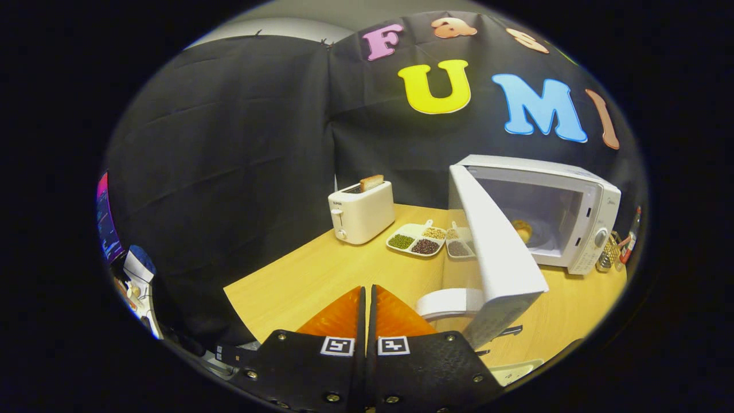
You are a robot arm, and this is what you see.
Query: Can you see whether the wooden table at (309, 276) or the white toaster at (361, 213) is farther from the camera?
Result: The white toaster
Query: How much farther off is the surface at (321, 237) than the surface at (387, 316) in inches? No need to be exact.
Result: 20 inches
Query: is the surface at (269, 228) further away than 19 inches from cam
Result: Yep
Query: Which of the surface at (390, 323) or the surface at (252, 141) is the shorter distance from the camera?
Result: The surface at (390, 323)
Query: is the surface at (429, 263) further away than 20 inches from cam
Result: Nope
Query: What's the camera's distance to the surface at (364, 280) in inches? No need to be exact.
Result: 16 inches
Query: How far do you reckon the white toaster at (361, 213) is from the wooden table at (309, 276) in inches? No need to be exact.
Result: 9 inches
